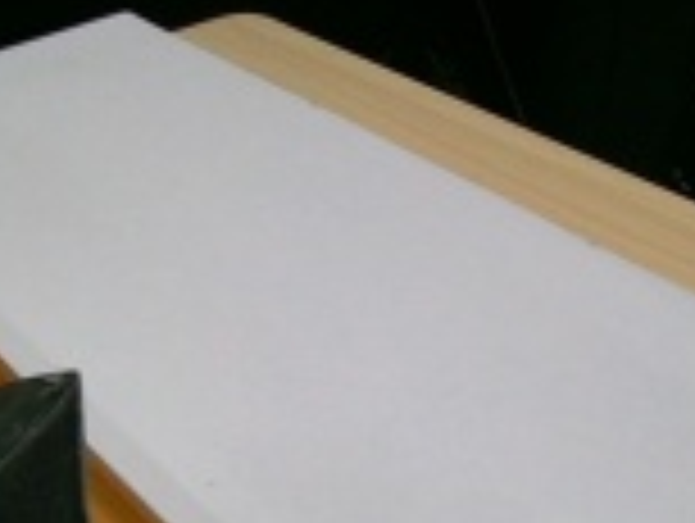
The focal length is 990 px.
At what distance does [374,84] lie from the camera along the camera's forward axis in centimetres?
64.3

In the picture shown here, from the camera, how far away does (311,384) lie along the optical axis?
37.7 cm

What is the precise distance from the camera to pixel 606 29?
1519mm

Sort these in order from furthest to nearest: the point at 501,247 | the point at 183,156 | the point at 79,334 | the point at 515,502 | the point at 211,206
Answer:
1. the point at 183,156
2. the point at 211,206
3. the point at 501,247
4. the point at 79,334
5. the point at 515,502

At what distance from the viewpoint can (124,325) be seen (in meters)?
0.413

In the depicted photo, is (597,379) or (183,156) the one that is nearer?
(597,379)

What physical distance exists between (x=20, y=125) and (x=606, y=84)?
1.169 meters

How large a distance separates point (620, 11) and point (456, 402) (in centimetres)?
125.7

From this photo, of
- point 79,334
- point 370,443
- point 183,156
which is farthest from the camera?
point 183,156

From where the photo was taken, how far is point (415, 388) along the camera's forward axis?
37.2cm

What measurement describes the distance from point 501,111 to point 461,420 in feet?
4.375

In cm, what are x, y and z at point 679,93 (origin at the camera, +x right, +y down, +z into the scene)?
(50.1, -25.2, 150.2)

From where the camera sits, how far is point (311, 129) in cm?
55.1

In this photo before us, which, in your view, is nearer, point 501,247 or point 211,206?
point 501,247

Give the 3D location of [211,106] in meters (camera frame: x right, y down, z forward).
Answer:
(-0.078, -0.088, 0.580)

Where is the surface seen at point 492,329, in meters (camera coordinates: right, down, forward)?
(0.059, 0.028, 0.400)

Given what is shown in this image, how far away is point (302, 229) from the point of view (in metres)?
0.468

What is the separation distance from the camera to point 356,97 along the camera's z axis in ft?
2.053

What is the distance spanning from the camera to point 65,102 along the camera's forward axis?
59.1 cm

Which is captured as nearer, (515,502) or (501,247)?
(515,502)

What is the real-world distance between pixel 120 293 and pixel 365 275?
107 millimetres

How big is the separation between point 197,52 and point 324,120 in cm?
13.1

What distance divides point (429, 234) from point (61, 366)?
17.5 cm
